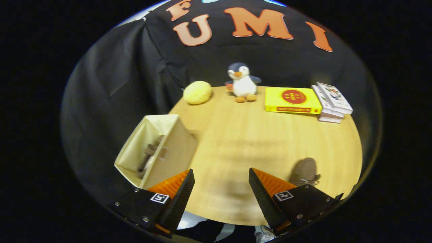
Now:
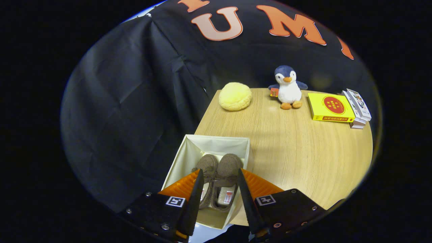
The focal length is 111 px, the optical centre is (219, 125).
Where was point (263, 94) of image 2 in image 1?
[224, 91]
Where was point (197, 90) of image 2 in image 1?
[176, 89]
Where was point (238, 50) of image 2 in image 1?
[208, 53]
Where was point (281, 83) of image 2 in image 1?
[233, 78]
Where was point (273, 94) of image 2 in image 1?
[229, 89]
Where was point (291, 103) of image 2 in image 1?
[244, 96]
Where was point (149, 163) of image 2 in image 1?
hidden
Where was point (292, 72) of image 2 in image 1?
[242, 67]
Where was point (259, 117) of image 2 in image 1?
[213, 110]
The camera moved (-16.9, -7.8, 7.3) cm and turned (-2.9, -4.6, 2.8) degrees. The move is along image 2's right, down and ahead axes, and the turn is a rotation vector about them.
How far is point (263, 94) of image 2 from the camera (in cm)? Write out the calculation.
In image 1: (224, 91)
Lens distortion: too large to triangulate
Depth by eye ≈ 54.5 cm
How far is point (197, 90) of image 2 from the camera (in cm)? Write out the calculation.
In image 1: (176, 89)
Lens distortion: too large to triangulate
Depth by eye ≈ 88.3 cm
